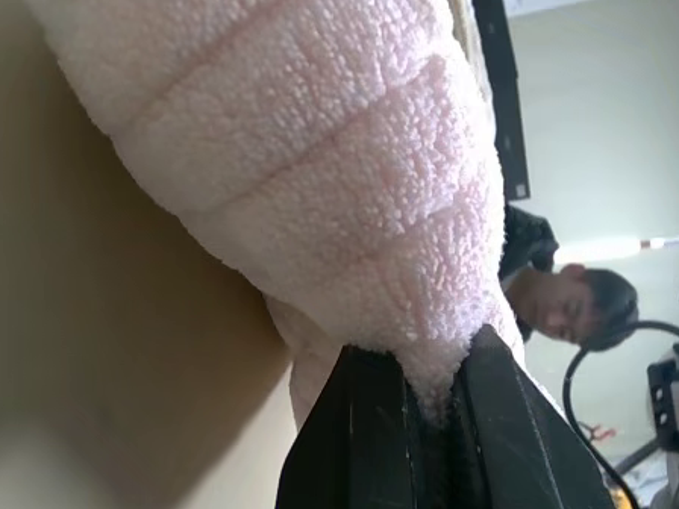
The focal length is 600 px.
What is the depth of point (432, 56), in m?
0.066
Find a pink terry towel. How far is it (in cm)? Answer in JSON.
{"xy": [312, 109], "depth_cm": 6.1}
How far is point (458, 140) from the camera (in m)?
0.068
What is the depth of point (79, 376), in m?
0.080
